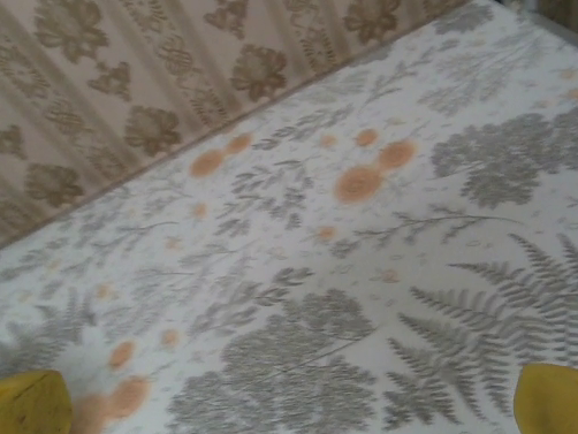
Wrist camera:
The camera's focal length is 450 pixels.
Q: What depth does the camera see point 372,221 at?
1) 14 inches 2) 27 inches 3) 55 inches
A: 1)
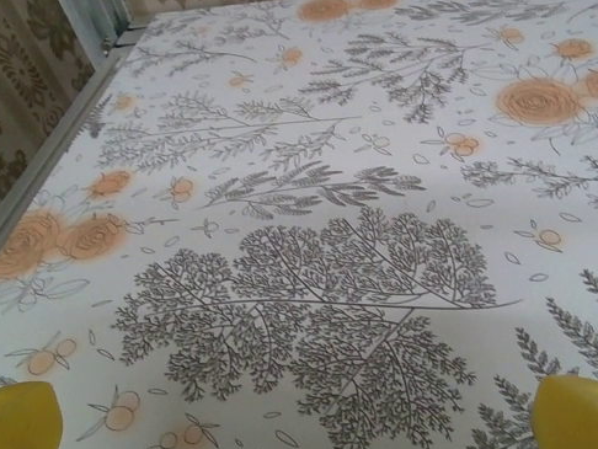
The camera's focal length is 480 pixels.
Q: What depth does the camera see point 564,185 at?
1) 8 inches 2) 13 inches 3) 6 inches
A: 1)
